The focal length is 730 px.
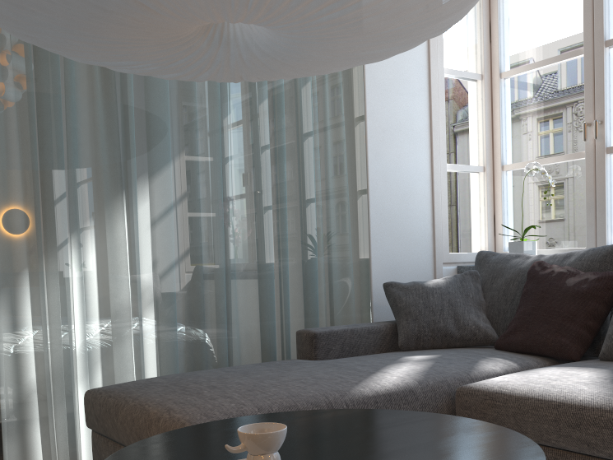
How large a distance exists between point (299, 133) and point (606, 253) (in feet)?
4.99

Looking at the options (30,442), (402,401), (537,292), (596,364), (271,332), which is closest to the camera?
(402,401)

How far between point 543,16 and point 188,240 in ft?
98.1

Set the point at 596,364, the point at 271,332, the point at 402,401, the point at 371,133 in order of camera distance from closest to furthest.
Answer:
the point at 402,401
the point at 596,364
the point at 271,332
the point at 371,133

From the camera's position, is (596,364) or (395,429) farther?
(596,364)

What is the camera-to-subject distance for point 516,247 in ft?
12.7

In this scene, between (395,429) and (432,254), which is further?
(432,254)

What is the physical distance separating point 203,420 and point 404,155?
2.29 metres

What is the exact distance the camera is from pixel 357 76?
3808mm

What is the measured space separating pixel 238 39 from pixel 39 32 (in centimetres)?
53

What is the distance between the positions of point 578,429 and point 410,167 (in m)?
2.15

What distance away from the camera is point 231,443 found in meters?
1.48

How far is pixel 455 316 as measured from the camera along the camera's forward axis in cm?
327

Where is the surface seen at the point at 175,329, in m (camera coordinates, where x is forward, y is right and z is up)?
(3.17, -0.57, -0.43)

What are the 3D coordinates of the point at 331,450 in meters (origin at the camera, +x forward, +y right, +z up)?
(1.39, 0.05, -0.43)

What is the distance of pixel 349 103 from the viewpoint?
3.77 metres

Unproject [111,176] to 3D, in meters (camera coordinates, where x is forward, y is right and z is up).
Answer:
(3.07, -0.80, 0.21)

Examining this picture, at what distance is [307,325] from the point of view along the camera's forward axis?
354cm

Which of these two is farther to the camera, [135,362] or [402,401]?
[135,362]

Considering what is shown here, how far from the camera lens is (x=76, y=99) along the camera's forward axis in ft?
9.89

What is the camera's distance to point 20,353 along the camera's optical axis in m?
2.82

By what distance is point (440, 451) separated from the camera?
134 centimetres

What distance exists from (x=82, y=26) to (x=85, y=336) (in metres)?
1.43
